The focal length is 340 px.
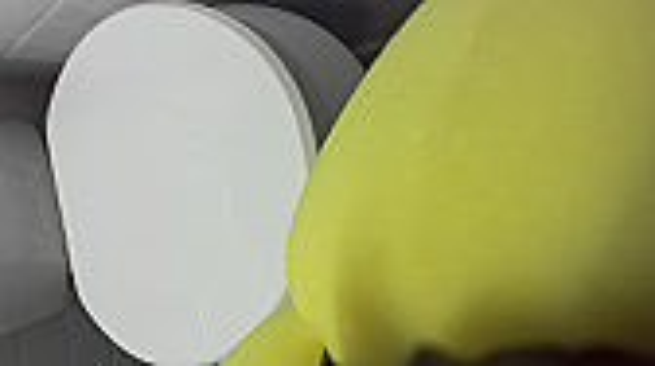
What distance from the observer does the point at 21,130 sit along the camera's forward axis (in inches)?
18.92

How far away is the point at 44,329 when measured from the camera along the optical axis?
696mm

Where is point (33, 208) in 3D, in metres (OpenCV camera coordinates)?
(-0.403, 0.032, 0.478)

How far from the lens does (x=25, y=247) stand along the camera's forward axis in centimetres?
46.7

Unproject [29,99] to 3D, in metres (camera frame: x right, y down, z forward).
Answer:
(-0.549, -0.165, 0.641)

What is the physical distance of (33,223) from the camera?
47.5 cm

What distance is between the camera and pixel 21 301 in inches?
18.00

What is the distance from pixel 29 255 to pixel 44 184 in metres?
0.10

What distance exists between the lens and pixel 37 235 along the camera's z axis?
47.6 cm

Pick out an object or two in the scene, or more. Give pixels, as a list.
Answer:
- closed lid (173, 177)
- yellow sponge (489, 177)

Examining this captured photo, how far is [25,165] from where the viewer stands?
0.48 meters

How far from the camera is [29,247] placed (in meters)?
0.47
